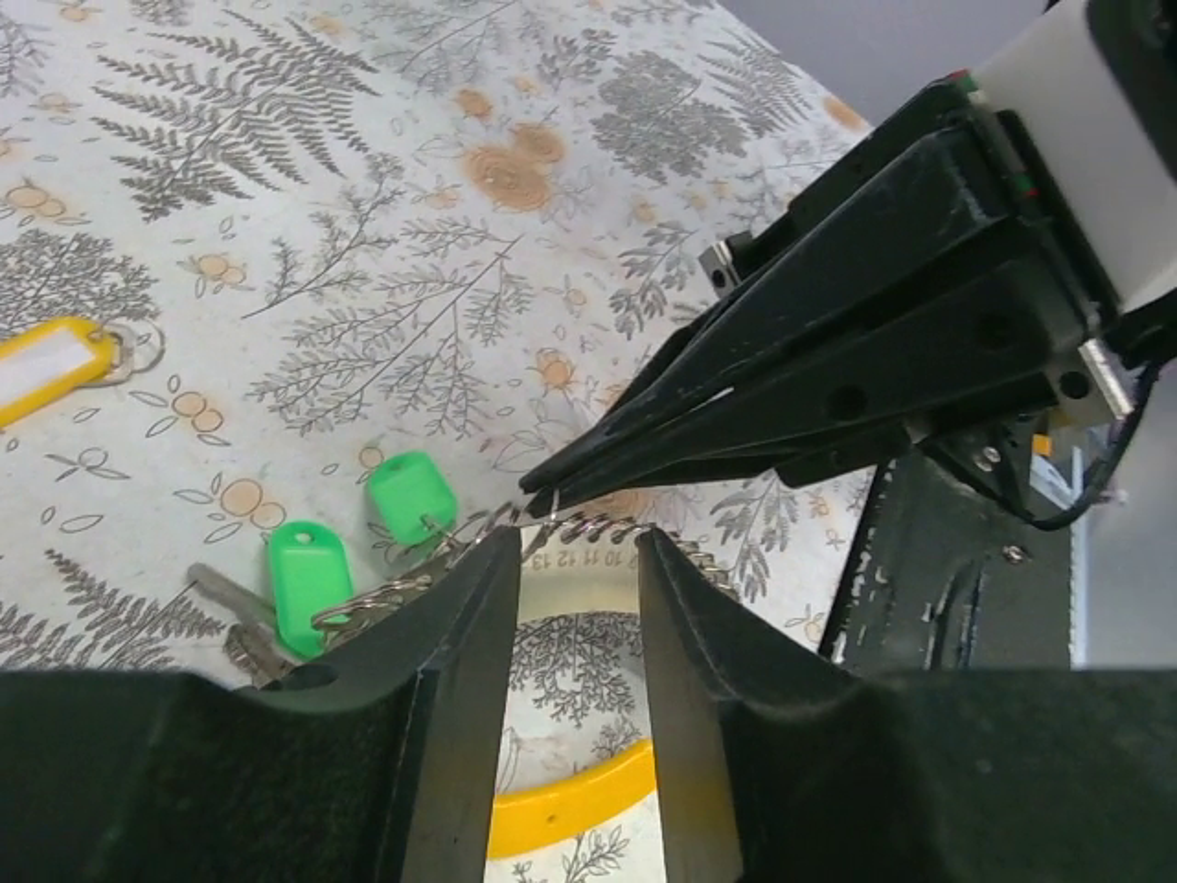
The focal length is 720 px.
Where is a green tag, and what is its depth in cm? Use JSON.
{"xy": [411, 492], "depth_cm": 23.2}
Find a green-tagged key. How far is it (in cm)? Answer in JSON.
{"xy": [308, 560], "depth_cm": 21.0}
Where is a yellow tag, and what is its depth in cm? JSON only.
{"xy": [63, 354], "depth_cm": 21.2}
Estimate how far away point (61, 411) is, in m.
0.21
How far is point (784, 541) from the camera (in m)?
0.30
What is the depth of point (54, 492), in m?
0.20
